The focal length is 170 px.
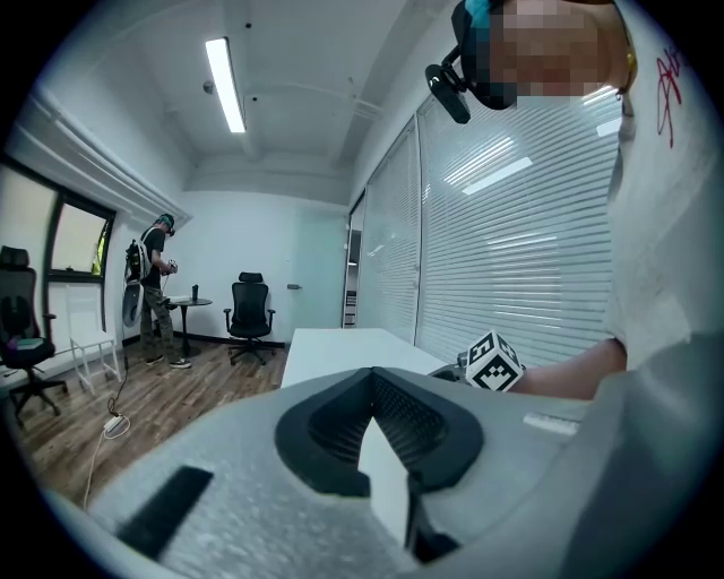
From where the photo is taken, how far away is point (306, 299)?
273.9 cm

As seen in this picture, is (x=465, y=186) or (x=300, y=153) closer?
(x=465, y=186)

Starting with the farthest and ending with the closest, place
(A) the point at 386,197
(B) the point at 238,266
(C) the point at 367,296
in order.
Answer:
(B) the point at 238,266 > (C) the point at 367,296 > (A) the point at 386,197

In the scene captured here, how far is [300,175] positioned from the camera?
2.72m

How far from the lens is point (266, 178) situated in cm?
251.4

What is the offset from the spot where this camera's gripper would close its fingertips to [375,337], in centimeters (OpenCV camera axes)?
(2.7, 26.7, 93.6)

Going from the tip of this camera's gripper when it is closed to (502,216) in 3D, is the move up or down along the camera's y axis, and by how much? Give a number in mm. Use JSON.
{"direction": "up", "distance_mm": 306}

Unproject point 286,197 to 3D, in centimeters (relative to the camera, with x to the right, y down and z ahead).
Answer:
(-146.3, -158.7, 264.5)

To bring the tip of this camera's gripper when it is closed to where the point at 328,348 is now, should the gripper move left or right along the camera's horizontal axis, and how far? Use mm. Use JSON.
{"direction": "left", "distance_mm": 202}

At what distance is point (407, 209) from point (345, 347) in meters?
0.95

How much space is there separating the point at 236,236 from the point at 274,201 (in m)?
0.88

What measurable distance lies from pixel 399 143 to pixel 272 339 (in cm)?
314.3

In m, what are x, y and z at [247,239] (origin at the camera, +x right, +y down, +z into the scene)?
(-2.031, -0.793, 2.427)

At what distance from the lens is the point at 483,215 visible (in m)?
0.57

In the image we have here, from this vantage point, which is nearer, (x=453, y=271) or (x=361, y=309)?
(x=453, y=271)

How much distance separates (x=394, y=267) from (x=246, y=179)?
3.24 meters

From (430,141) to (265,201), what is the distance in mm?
2812

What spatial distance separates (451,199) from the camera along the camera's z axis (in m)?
0.73

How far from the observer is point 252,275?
232.1 centimetres

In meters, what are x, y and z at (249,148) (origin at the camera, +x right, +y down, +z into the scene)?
(-2.037, -2.350, 2.057)

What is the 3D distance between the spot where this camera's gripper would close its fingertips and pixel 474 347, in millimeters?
249

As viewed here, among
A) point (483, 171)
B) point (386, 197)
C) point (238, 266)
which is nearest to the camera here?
point (483, 171)

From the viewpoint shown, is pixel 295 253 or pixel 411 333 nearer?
pixel 411 333

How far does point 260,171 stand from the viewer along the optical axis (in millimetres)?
2473

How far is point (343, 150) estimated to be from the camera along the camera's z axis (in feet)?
9.02

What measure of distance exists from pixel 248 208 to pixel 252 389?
2.76 metres

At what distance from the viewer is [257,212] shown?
97.44 inches
